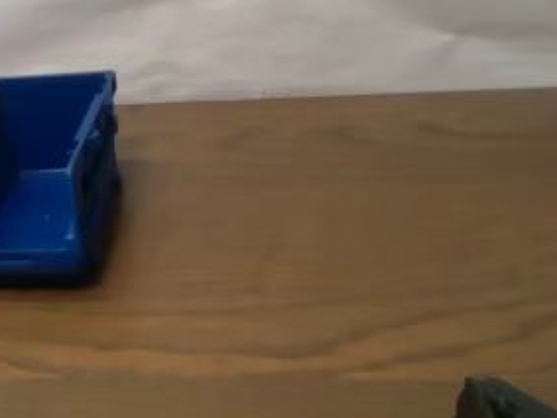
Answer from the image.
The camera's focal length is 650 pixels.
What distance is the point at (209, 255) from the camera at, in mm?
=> About 406 millimetres.
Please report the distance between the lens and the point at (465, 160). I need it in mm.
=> About 513 millimetres.
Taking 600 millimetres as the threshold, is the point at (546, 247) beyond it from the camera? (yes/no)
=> No.
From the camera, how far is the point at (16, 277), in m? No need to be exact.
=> About 0.37 metres.
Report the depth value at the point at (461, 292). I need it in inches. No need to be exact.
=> About 15 inches.
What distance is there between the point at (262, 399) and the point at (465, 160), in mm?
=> About 277 millimetres.
